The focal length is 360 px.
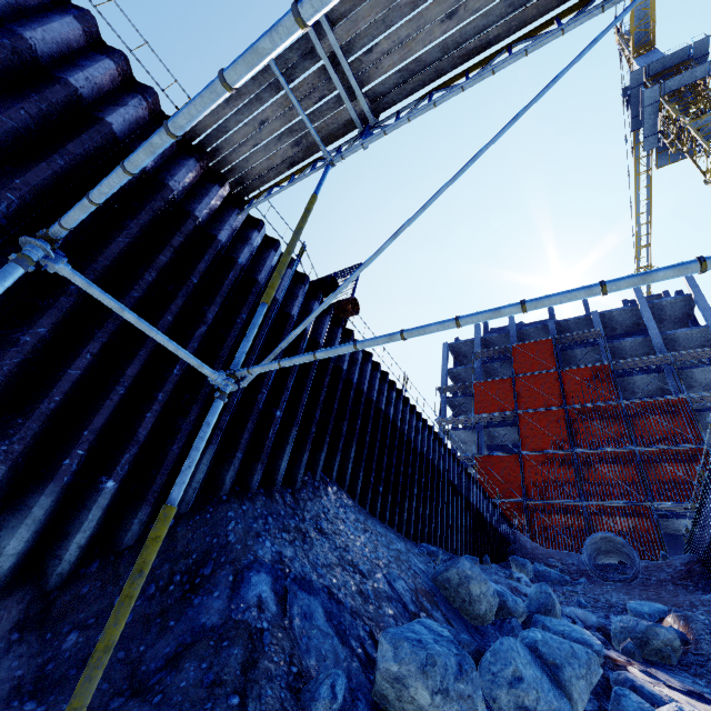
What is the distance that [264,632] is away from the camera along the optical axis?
3.55m

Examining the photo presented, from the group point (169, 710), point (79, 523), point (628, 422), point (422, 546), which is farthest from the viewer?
point (628, 422)

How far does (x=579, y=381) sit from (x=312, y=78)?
34.1 m

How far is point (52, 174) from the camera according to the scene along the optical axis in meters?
4.17

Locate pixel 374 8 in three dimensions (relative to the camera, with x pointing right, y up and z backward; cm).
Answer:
(24, 423, -433)

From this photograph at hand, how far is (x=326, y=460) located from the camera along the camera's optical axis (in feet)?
25.0

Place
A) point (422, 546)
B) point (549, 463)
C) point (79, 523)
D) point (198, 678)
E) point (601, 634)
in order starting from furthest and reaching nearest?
point (549, 463), point (601, 634), point (422, 546), point (79, 523), point (198, 678)

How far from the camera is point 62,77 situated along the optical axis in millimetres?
4477

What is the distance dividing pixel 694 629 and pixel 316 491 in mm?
11650

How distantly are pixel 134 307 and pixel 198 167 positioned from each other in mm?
2874

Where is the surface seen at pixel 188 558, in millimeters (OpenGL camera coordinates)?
(-1977, -2397, -4203)

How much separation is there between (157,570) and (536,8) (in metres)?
7.69

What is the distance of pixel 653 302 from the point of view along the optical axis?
1362 inches

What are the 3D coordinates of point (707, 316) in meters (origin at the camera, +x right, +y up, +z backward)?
(30.78, 3.45, -31.12)

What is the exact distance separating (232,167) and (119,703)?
704 cm

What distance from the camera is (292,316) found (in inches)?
289

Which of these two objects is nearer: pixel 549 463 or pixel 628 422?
pixel 628 422

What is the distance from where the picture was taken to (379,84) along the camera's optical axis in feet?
16.3

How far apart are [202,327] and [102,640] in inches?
163

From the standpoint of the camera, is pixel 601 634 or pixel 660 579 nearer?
pixel 601 634

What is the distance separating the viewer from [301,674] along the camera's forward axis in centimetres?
331

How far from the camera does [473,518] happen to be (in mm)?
14898

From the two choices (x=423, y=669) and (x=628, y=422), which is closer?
(x=423, y=669)
